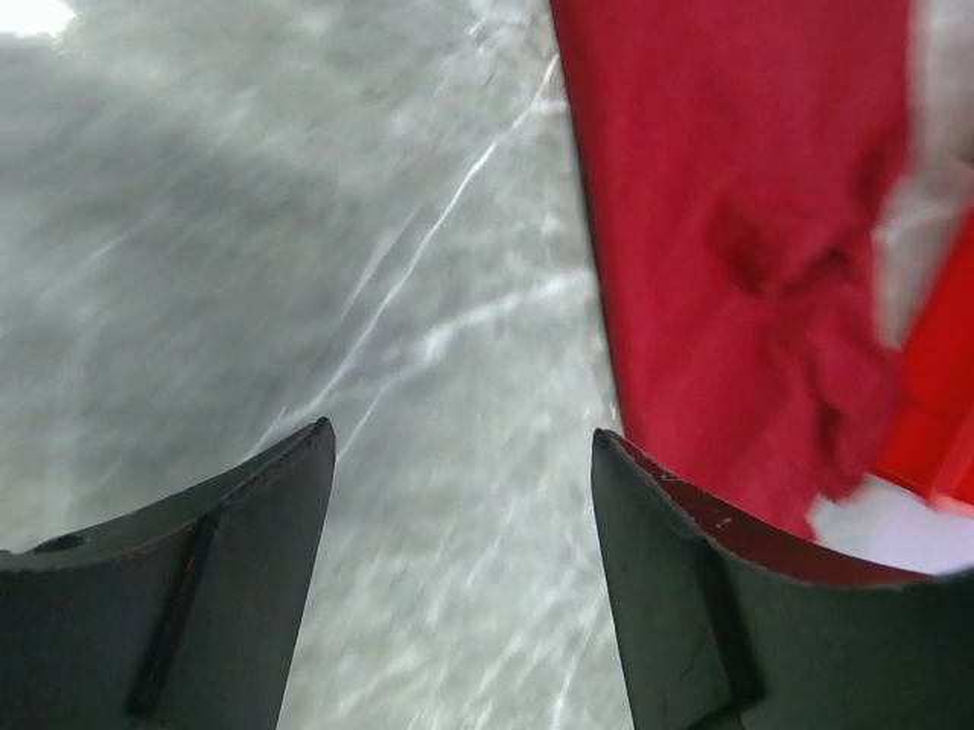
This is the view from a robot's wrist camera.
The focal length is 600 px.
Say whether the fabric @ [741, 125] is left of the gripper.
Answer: No
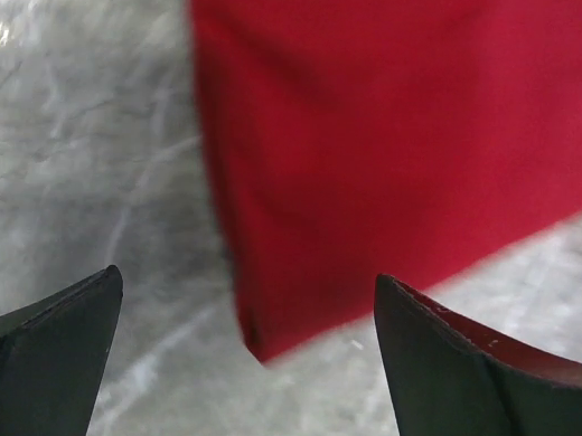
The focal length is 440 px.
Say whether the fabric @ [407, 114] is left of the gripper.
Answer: No
